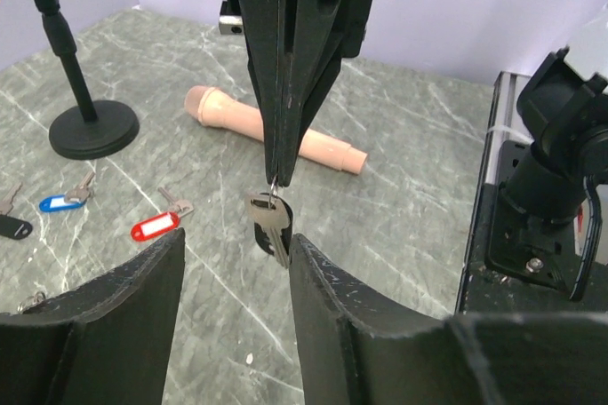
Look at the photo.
[request] If image x increased to the left instead, would the x of the red-tagged key at [155, 226] minus the x of the black-tagged key at [3, 225] be positive or negative?
[reply] negative
[request] Counting pixel columns from the left edge, does the black round-based stand at [84, 140] come before the middle column?
[reply] yes
[request] With x increasing to the right across the image, is the x-coordinate of the blue-tagged key at [52, 204] greater than that of the red-tagged key at [155, 226]?
[reply] no
[request] Gripper yanks the black-tagged key at [3, 225] sideways, camera view: which way does it go, left or right?
[reply] right
